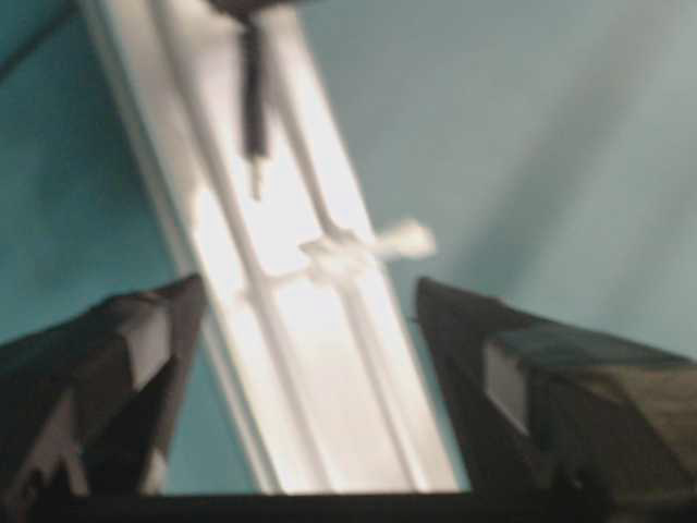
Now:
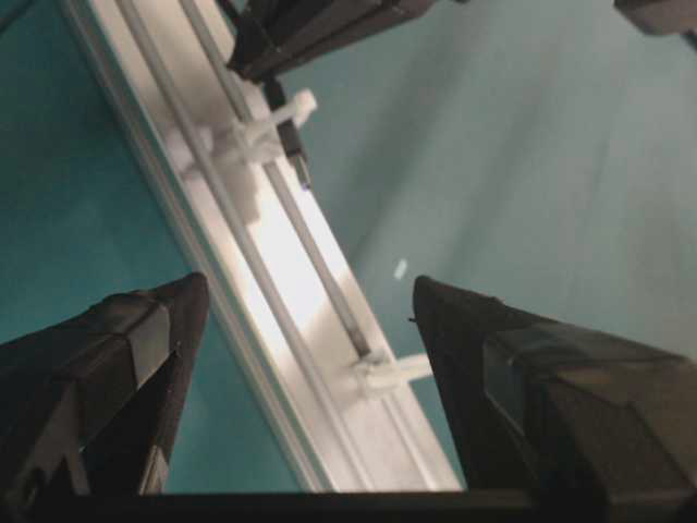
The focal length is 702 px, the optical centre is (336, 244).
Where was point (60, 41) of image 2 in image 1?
[85, 93]
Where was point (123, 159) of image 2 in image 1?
[155, 267]
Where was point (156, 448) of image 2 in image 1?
on the gripper
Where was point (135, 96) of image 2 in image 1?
[174, 200]
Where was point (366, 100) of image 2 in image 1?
[490, 169]
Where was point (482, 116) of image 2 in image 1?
[638, 185]
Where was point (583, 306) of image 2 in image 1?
out of view
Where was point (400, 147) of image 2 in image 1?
[527, 234]
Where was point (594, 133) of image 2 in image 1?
out of view
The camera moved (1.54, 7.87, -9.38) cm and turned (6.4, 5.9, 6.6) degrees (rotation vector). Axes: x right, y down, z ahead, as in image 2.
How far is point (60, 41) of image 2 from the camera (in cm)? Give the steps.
Match in image 1: (85, 93)
Lens distortion: small
With the camera's turn undone = (85, 93) rotated by (-6.4, -5.9, -6.6) degrees = (-7, 203)
Disparity in y = 203 - 41 = 162 px
Pixels from centre = 203 - 244 = -41 px
Depth = (focal length · move down - pixels from centre · move ahead) / disparity = (702 · 7.87 - (-41) · (-9.38)) / 162 = (5524.74 - 384.58) / 162 = 5140.16 / 162 = 31.7 cm
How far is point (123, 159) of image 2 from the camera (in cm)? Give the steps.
Match in image 1: (155, 267)
Lens distortion: small
With the camera's turn undone = (155, 267) rotated by (-6.4, -5.9, -6.6) degrees = (82, 374)
Disparity in y = 374 - 159 = 215 px
Pixels from centre = 374 - 244 = 130 px
Depth = (focal length · move down - pixels from centre · move ahead) / disparity = (702 · 7.87 - 130 · (-9.38)) / 215 = (5524.74 - (-1219.4)) / 215 = 6744.14 / 215 = 31.4 cm
